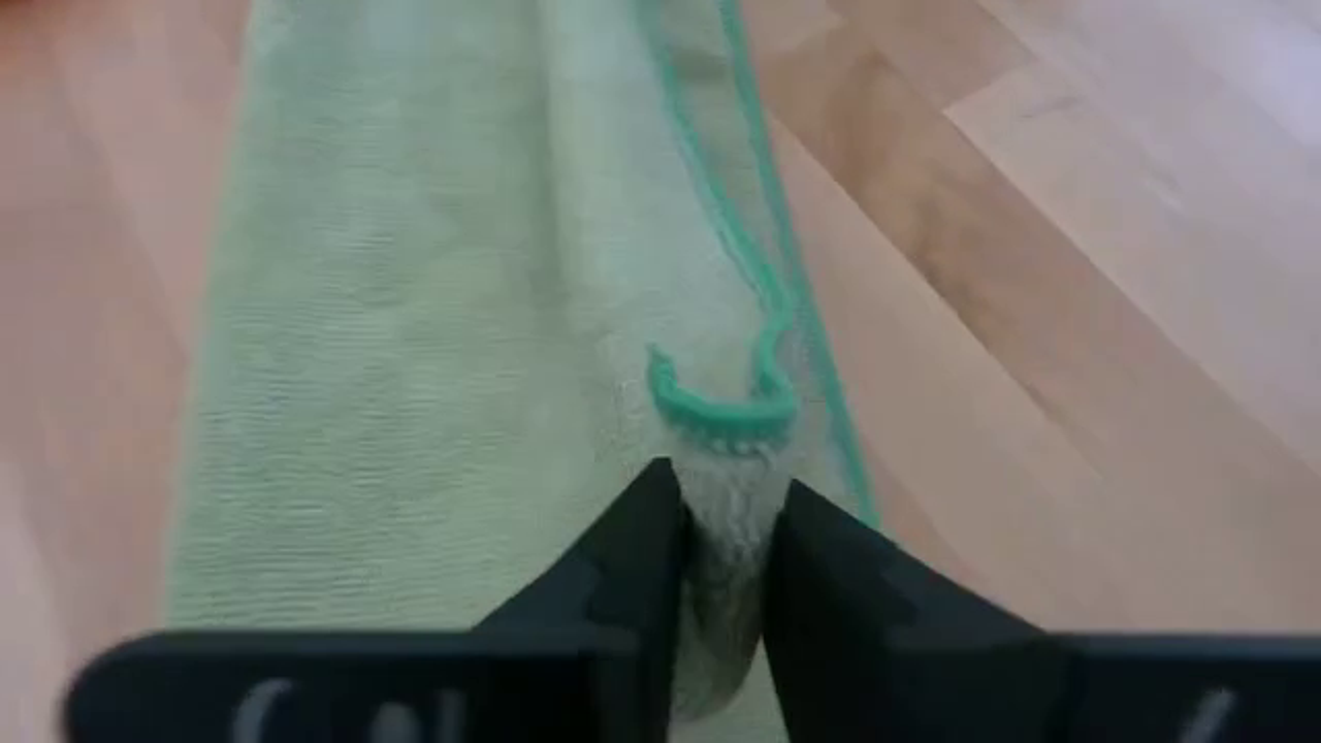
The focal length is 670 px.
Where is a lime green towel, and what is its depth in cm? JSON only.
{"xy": [469, 248], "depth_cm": 18.6}
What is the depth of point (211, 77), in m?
0.22
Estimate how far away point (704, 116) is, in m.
0.21
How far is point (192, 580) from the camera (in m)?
0.15
